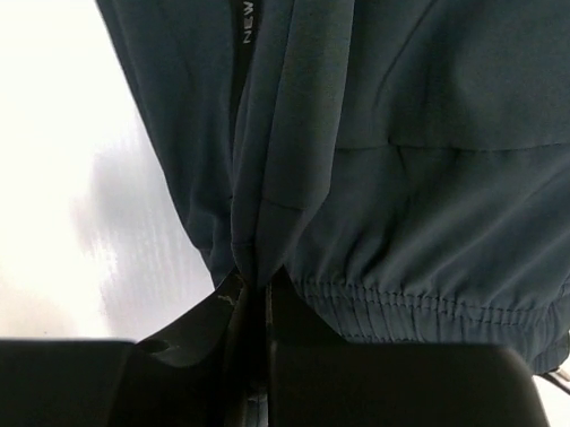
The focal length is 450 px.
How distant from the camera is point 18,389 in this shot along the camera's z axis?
31 millimetres

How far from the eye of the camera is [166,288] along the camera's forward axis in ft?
0.65

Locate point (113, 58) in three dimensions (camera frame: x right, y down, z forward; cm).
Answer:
(-5.6, -5.1, 14.1)

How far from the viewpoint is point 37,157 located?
0.513 feet

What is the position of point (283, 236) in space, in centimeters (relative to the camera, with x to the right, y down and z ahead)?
(0.0, 0.7, 12.9)

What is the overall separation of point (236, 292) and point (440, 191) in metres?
0.08

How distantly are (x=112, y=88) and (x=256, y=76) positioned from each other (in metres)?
0.05

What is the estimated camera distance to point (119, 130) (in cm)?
15.5

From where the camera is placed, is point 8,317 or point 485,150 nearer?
point 485,150

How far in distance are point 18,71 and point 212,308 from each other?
107 millimetres

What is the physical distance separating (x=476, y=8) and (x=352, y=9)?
4.1 cm

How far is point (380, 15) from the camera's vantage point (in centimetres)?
12.9

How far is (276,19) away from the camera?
12.1 cm

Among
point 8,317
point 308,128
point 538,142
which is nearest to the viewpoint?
point 308,128

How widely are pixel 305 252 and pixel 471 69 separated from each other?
0.261 ft

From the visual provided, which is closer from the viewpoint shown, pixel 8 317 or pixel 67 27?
pixel 67 27

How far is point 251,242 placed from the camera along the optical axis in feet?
0.44

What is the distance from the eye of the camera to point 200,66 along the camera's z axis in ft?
0.46

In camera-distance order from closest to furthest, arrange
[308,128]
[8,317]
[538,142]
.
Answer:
[308,128]
[538,142]
[8,317]

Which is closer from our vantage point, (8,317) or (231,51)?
(231,51)

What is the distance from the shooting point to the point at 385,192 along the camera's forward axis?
0.508ft

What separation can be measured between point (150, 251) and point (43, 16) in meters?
0.10

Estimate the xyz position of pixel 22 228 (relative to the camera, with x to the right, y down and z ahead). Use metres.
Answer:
(-0.103, 0.006, 0.171)
